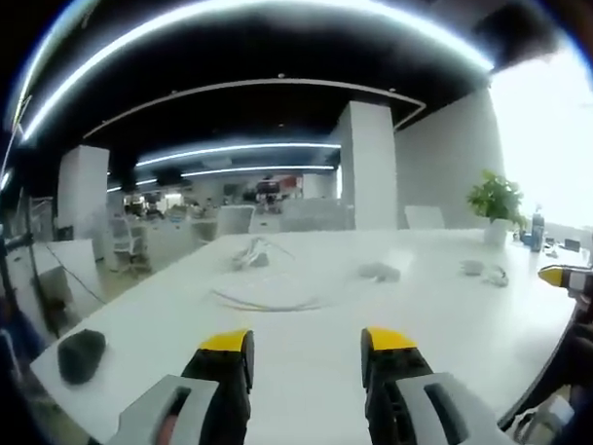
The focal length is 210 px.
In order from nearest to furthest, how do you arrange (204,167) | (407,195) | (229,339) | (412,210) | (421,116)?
(229,339)
(412,210)
(421,116)
(407,195)
(204,167)

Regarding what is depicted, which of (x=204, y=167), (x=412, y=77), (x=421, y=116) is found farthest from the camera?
(x=204, y=167)

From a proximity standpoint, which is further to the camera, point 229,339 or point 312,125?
point 312,125

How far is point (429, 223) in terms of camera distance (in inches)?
54.65

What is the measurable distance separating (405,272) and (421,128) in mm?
3281

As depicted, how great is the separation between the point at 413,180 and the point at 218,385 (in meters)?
3.67

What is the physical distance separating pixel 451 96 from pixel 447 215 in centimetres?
177.2

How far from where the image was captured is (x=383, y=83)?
2.26 meters

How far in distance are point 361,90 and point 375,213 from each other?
1.88 metres

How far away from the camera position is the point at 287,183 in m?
4.36

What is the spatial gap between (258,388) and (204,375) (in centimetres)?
14.1

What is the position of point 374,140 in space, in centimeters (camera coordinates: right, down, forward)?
(112.0, -120.6, 269.1)

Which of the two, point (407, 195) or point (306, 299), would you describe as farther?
point (407, 195)

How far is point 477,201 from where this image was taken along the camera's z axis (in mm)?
691

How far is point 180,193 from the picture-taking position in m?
4.18

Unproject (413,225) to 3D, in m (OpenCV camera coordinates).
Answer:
(0.871, 0.012, 1.368)

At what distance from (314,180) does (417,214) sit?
10.482 feet

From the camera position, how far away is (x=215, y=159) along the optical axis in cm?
421.1

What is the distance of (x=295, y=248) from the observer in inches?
27.79

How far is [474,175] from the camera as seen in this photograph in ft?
5.77

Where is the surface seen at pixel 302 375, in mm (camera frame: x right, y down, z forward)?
(5, 159, 173)

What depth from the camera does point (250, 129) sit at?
12.306 ft
